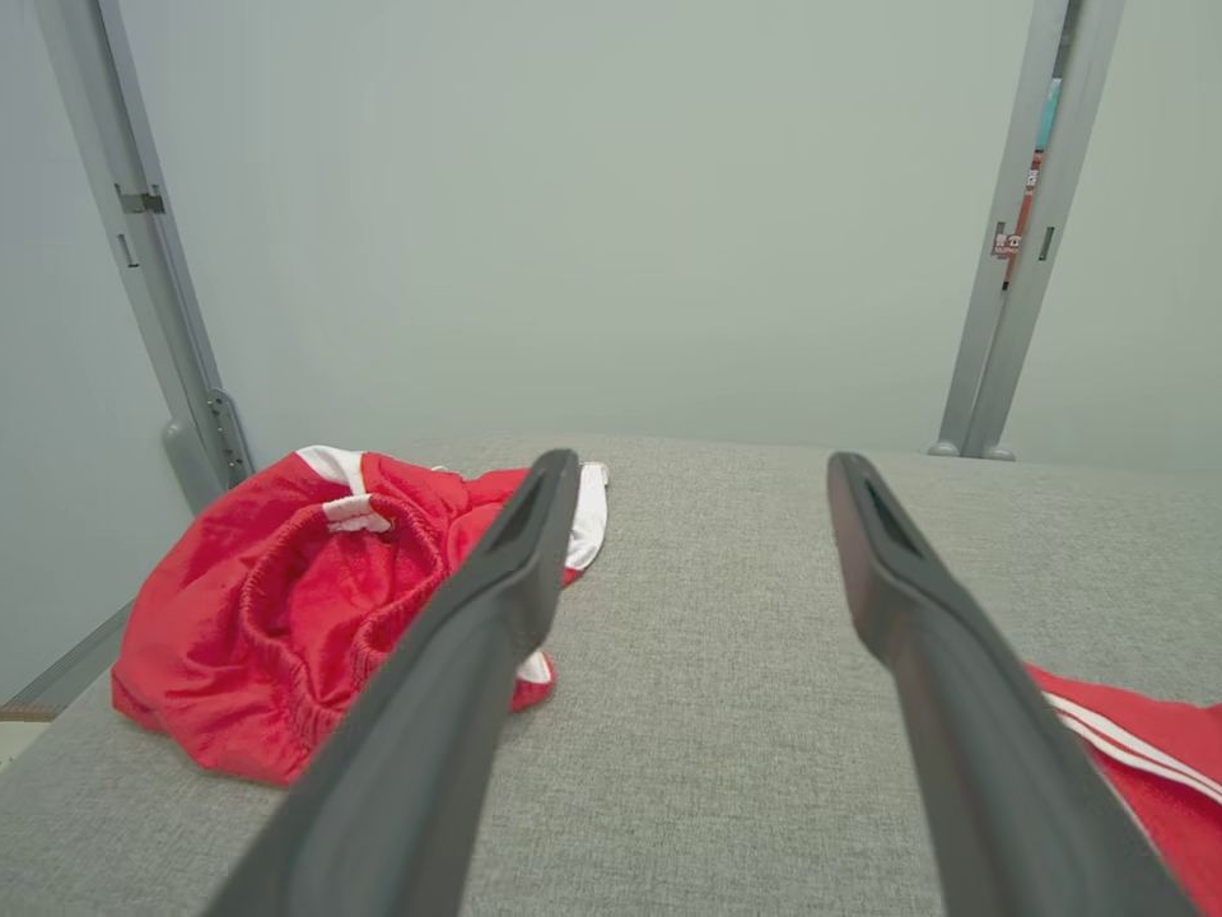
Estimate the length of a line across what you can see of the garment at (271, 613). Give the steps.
Actual size ≈ 15.0 cm
Opposite edges: (175, 739), (390, 458)
Size in the image = √((390 - 175)² + (739 - 458)²) = 354 px
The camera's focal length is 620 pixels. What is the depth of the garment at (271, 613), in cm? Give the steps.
Distance = focal length × actual size / size in the image = 620 × 15.0 / 354 = 26.3 cm
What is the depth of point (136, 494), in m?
0.696
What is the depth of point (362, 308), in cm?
77.7
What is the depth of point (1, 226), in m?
0.523
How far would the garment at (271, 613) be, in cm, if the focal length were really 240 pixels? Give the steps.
Distance = focal length × actual size / size in the image = 240 × 15.0 / 354 = 10.2 cm
